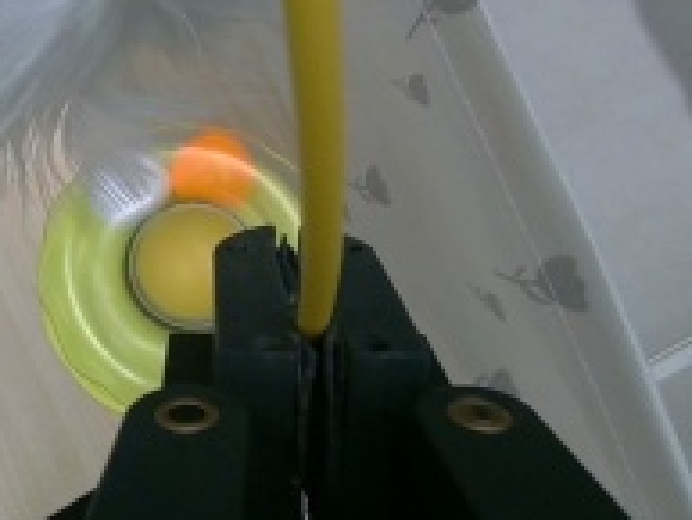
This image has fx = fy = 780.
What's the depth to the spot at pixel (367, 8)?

27.5 centimeters

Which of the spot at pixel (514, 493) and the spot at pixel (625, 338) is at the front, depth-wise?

the spot at pixel (514, 493)

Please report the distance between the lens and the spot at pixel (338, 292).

9.4 centimeters

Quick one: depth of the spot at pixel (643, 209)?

46.4 centimeters

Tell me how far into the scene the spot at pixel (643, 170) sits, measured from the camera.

46.6 centimeters

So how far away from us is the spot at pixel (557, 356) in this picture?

26.5 centimeters

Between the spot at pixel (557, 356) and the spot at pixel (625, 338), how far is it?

3.4 centimeters

